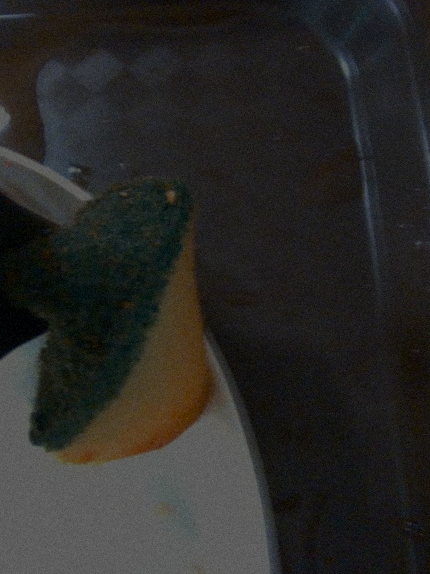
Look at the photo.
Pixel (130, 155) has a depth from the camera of 11 cm.
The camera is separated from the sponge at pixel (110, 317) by 6 cm.
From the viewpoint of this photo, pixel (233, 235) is 10 cm away.
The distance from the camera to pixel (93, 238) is 7 cm.
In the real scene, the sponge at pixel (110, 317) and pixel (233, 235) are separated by 4 cm, point to point.
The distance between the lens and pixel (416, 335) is 9 cm.
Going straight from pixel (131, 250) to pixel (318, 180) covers 6 cm.
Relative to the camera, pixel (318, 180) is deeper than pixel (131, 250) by 4 cm.
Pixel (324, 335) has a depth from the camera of 9 cm.
